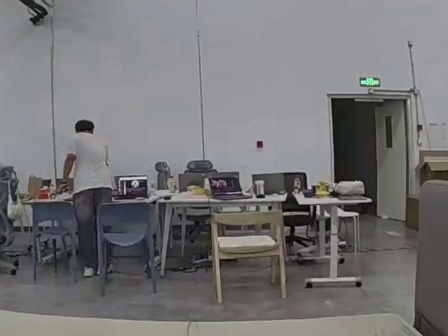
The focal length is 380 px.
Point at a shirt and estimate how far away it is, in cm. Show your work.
Pixel: (90, 150)
Edge pixels: (86, 132), (93, 187)
Span in the image = √((93 - 86)² + (187 - 132)²) = 55 px
Physical span ≈ 56.3 cm
Distance from the camera = focal length · physical span / span in the image = 380 · 56.3 / 55 = 389.0 cm
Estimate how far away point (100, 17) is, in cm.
599.7
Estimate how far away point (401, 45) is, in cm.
548.8
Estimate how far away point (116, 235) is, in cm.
314.8
